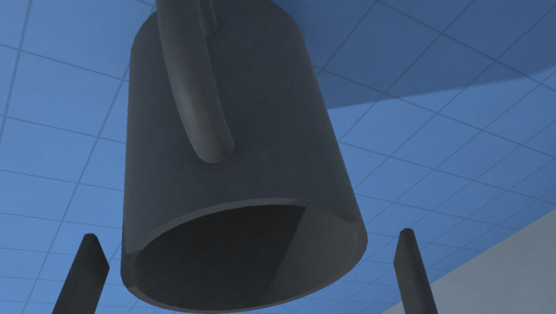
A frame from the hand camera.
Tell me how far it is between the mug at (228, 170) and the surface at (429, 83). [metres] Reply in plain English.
As the crow flies, the mug at (228, 170) to the surface at (429, 83) is 0.144 m.
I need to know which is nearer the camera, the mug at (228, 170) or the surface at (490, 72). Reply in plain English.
Of the mug at (228, 170) and the surface at (490, 72), the lower depth value goes to the mug at (228, 170).
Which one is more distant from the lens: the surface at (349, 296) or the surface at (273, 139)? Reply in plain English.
Between the surface at (349, 296) and the surface at (273, 139), the more distant from the lens is the surface at (349, 296).
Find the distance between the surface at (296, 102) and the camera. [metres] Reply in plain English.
Measured from the camera, the surface at (296, 102) is 0.139 m away.
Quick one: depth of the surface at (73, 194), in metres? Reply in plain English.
In camera coordinates, the surface at (73, 194) has a depth of 0.245 m.
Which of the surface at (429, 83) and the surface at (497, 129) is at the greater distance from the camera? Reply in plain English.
Seen from the camera, of the surface at (429, 83) and the surface at (497, 129) the further one is the surface at (497, 129).
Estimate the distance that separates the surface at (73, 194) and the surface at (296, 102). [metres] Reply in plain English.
Measured in 3D, the distance from the surface at (73, 194) to the surface at (296, 102) is 0.159 m.
